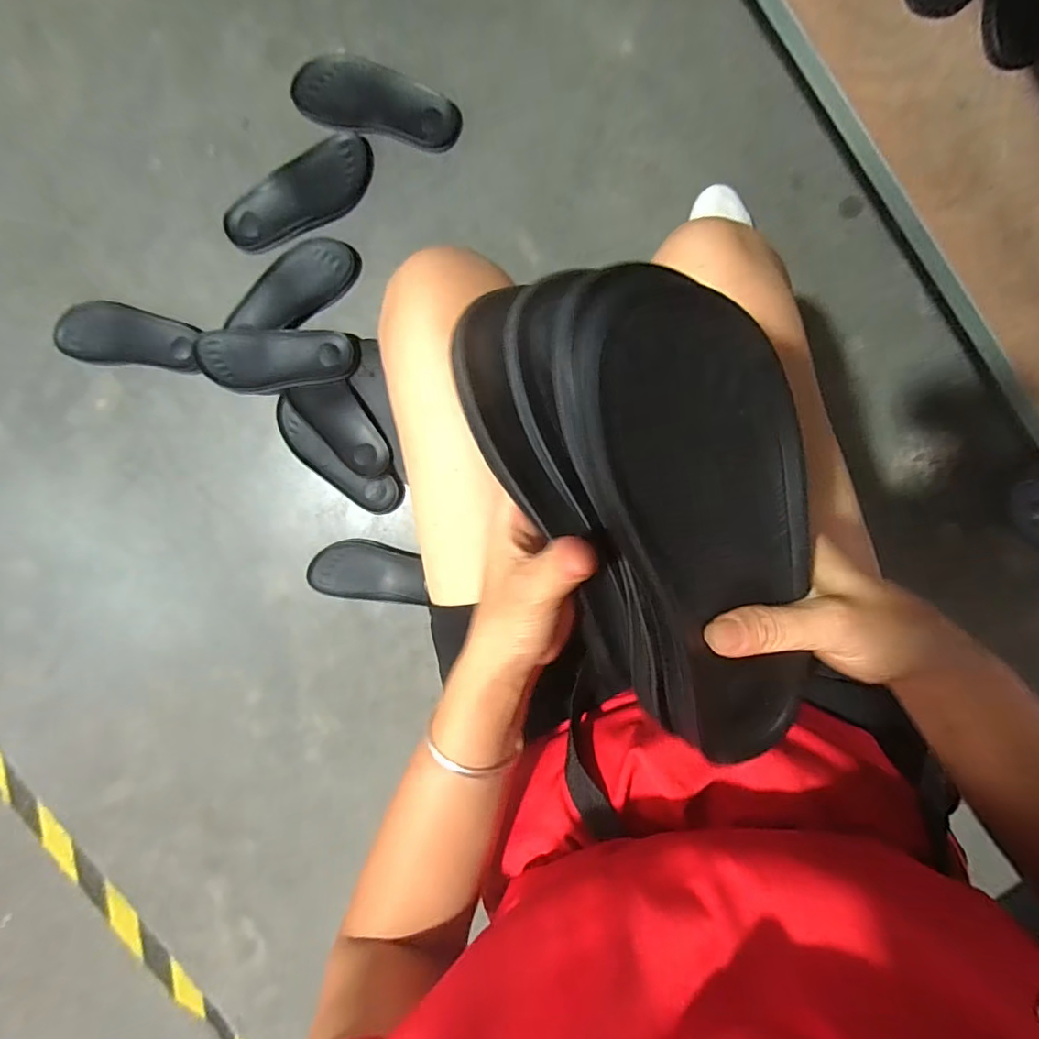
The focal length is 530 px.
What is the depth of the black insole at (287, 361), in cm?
78.0
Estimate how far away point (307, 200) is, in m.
0.771
